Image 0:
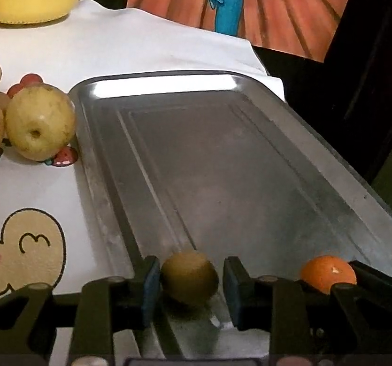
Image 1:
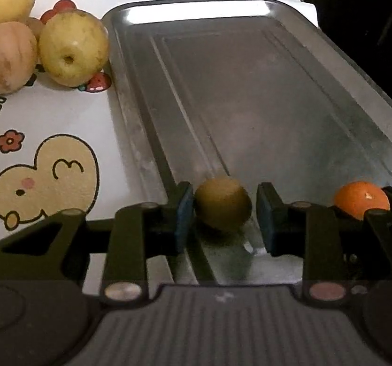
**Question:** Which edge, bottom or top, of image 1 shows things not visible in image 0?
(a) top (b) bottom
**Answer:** b

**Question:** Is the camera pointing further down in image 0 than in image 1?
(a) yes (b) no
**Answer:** b

